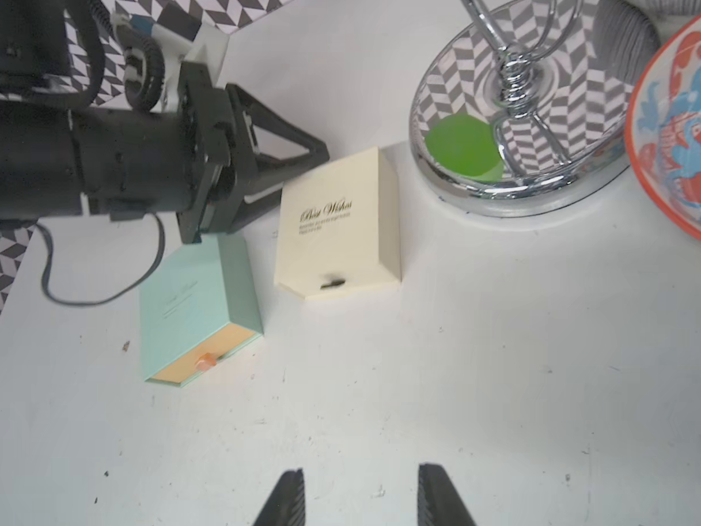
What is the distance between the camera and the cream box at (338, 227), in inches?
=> Approximately 10.1 in.
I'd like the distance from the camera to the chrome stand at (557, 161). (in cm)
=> Approximately 21.5 cm.
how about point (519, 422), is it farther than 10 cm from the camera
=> Yes.
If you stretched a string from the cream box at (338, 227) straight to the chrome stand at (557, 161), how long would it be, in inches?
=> Approximately 5.0 in.
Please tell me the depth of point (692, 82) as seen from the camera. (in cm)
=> Approximately 19.2 cm.
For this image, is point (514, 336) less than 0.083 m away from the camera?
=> No.
